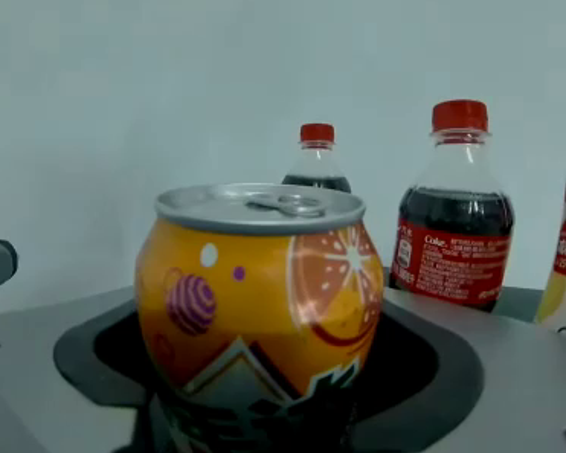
[request] the depth at the orange can @ (258, 314)? Round it. Say it as you would aloud.
[reply] Seven centimetres.
[request] What distance separates the point at (273, 238) from the camera? Round it. Say it as you would aloud.
[reply] Seven centimetres.
[request] I'd like to know the distance between the orange can @ (258, 314) and the point at (310, 234). Round it. Say it as you would aloud.
[reply] Three centimetres.
[request] Work out how far the point at (344, 316) is from the camera's viewpoint. Round it. Say it as you would aloud.
[reply] Seven centimetres.
[request] what is distance of the point at (310, 234) to the camera
Round it. Say it as you would aloud.
[reply] Seven centimetres.
